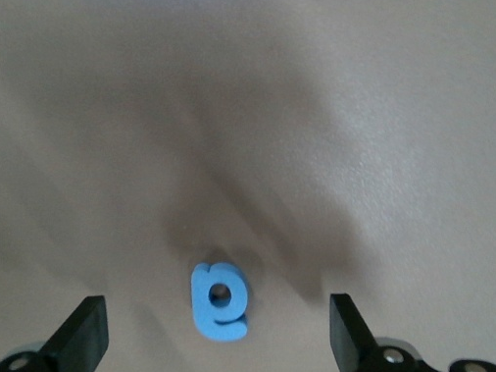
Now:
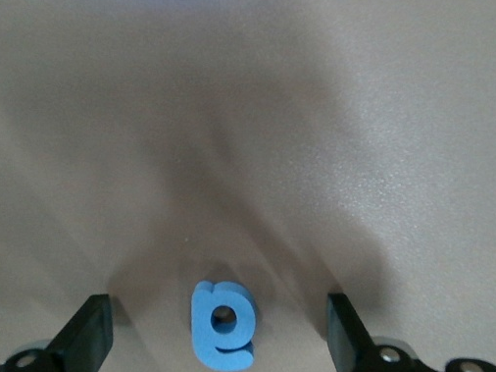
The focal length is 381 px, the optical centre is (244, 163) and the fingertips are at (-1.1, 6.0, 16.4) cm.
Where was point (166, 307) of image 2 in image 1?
[168, 285]
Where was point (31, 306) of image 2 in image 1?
[45, 277]
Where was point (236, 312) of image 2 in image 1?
[230, 289]
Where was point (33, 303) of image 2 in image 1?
[47, 275]
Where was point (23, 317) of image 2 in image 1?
[34, 288]
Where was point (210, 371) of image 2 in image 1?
[209, 341]
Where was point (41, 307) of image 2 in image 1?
[54, 280]
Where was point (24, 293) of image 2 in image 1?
[37, 266]
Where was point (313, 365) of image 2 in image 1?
[301, 334]
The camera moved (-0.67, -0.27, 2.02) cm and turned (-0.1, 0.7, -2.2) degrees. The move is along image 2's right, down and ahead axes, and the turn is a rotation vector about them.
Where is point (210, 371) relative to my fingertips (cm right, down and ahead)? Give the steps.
In image 1: (209, 341)
Lens distortion: small
With the camera's turn undone = (209, 341) rotated by (0.1, -0.7, 2.2) degrees = (198, 339)
Shift in y = 339 - 371 = -32 px
Pixels from centre = 339 - 163 = 176 px
Depth = (focal length × move down - pixels from centre × move ahead) / shift = (381 × (-0.27) - 176 × 2.02) / (-32) = (-102.87 - 355.52) / (-32) = -458.39 / (-32) = 14.3 cm
Right of the camera = (x - centre x) × depth / focal length = (210 - 244) × 14.3 / 381 = -1.3 cm
Down from the camera = (y - centre y) × depth / focal length = (371 - 163) × 14.3 / 381 = 7.8 cm
Offset = (right, down, depth) - fingertips = (-1.3, 7.8, 14.3) - (-1.1, 6.0, 16.4) = (-0.2, 1.8, -2.1) cm
Would closing now pinch that exact spot? maybe
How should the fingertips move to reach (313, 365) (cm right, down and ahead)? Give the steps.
In image 1: (301, 334)
Lens distortion: small
With the camera's turn undone = (301, 334) rotated by (0.1, -0.7, 2.2) degrees = (290, 335)
Shift in y = 335 - 365 = -30 px
Pixels from centre = 335 - 163 = 172 px
Depth = (focal length × move down - pixels from centre × move ahead) / shift = (381 × (-0.27) - 172 × 2.02) / (-30) = (-102.87 - 347.44) / (-30) = -450.31 / (-30) = 15.0 cm
Right of the camera = (x - centre x) × depth / focal length = (313 - 244) × 15.0 / 381 = 2.7 cm
Down from the camera = (y - centre y) × depth / focal length = (365 - 163) × 15.0 / 381 = 8.0 cm
Offset = (right, down, depth) - fingertips = (2.7, 8.0, 15.0) - (-1.1, 6.0, 16.4) = (3.8, 2.0, -1.4) cm
Would closing now pinch that exact spot? no
